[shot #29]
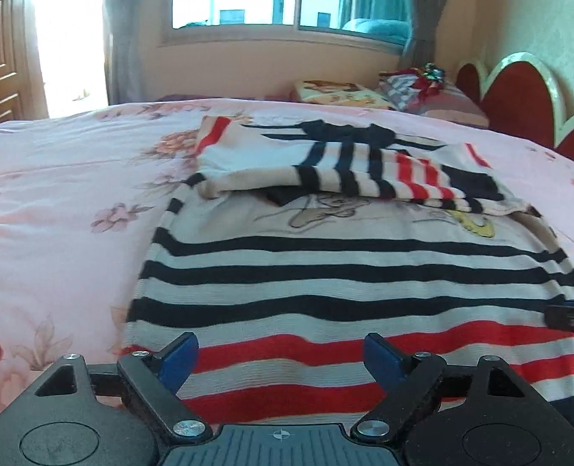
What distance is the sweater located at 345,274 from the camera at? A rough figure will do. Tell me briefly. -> Maybe 23 cm.
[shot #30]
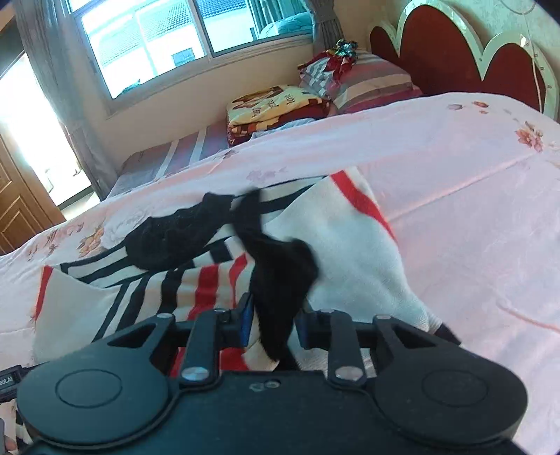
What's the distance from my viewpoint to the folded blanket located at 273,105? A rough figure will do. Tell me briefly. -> Approximately 115 cm.
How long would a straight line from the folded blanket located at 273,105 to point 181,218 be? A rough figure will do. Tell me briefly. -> Just about 104 cm.
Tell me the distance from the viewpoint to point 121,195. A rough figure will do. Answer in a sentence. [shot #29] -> That's 32 cm.
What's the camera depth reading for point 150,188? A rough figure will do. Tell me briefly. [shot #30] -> About 42 cm from the camera.
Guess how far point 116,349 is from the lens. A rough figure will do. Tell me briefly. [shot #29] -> About 17 cm from the camera.
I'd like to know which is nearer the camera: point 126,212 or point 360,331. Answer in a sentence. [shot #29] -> Point 360,331 sits closer.
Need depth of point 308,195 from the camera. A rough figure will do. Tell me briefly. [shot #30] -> Estimated at 25 cm.
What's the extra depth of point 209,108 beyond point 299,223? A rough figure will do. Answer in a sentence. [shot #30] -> My estimate is 133 cm.
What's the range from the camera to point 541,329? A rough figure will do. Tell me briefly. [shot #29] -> Approximately 19 cm.
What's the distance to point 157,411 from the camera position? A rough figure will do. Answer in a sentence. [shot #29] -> It's roughly 6 cm from the lens.
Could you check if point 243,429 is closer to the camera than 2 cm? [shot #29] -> no
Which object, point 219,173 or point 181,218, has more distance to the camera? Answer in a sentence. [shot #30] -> It would be point 219,173.
